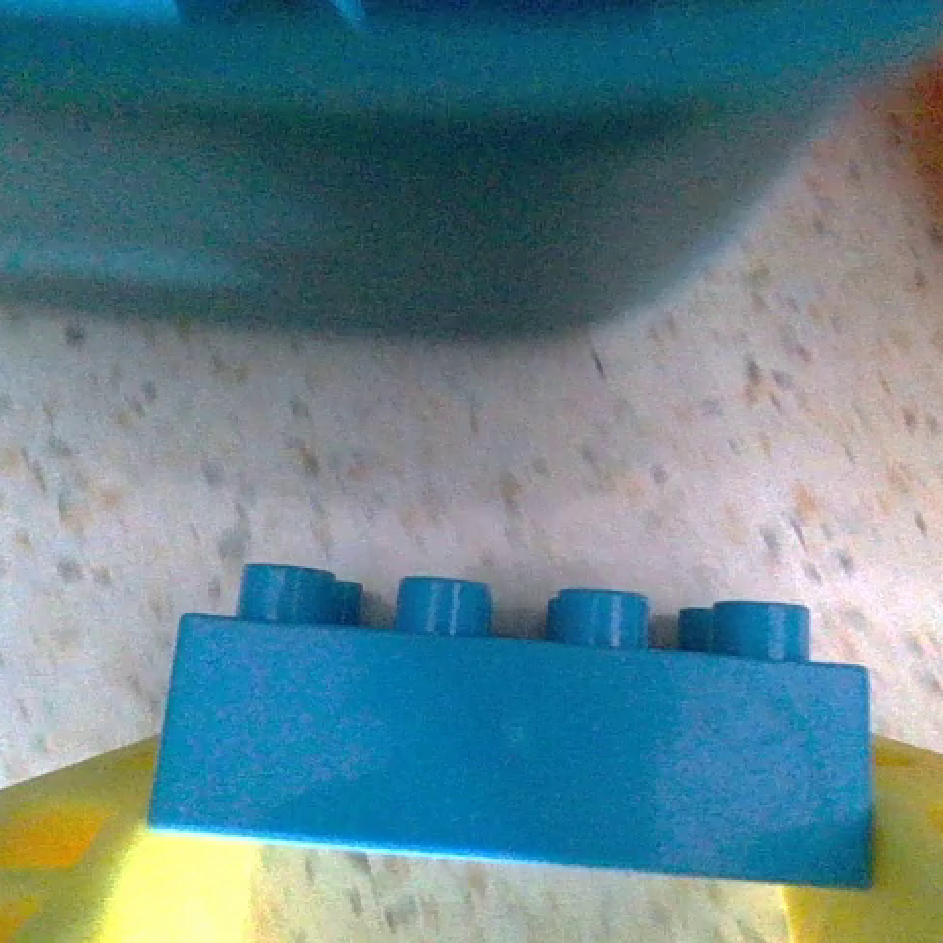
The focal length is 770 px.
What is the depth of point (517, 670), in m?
0.07
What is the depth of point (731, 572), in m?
0.10
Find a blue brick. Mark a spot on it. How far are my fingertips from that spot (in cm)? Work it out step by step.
Where the fingertips would meet: pixel (513, 765), depth ~ 9.3 cm
Blue brick: pixel (435, 737), depth ~ 6.7 cm
Forward = object depth - fingertip depth = 6.7 - 9.3 = -2.6 cm
Right of the fingertips ~ -0.7 cm
Down from the fingertips ~ -1.2 cm
Distance = sqrt(forward**2 + right**2 + down**2) = sqrt((-2.6)**2 + (-0.7)**2 + (-1.2)**2) = 2.9 cm
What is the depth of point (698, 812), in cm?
6.5
